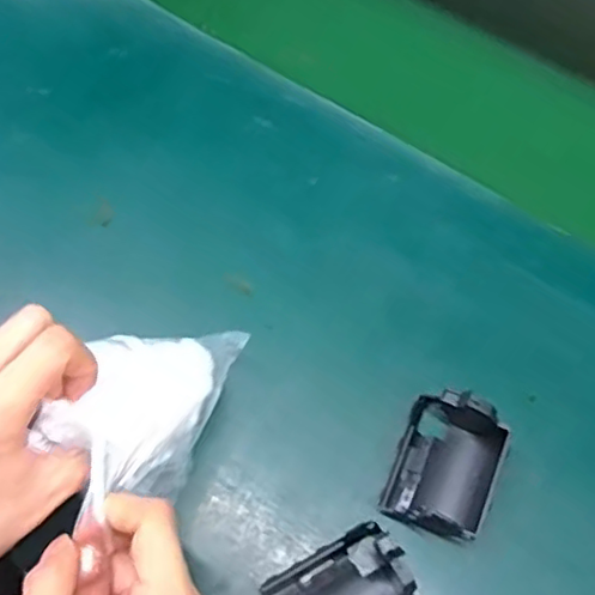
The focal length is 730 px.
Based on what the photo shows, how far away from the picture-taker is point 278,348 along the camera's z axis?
0.45 metres

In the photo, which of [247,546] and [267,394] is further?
[267,394]

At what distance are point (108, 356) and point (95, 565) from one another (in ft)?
0.34

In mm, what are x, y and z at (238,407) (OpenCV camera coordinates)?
(-35, 65, 434)

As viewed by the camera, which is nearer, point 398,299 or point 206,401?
point 206,401

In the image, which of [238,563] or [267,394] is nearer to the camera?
[238,563]

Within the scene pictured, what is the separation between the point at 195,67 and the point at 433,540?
35.8 centimetres

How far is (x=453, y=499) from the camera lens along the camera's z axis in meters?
0.39

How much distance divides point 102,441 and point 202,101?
277mm

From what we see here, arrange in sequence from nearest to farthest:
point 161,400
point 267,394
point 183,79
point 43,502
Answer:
1. point 43,502
2. point 161,400
3. point 267,394
4. point 183,79

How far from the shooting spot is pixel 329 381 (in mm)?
443

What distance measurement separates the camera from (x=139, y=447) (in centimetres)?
37.1

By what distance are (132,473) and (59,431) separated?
0.05 metres

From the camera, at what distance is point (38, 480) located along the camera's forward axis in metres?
0.34

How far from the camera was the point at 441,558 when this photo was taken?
1.288 ft

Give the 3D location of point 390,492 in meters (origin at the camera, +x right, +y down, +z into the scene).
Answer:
(0.051, 0.106, 0.399)

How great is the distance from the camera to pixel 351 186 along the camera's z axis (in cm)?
49.3

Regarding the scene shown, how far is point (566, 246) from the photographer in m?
0.45

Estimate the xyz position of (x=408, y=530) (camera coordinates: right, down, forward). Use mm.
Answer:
(60, 127, 397)

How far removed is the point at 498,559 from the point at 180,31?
1.366ft

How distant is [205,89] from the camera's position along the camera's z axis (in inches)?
20.71

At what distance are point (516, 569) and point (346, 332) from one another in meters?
0.16

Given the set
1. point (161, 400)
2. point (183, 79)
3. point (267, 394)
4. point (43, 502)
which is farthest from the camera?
point (183, 79)
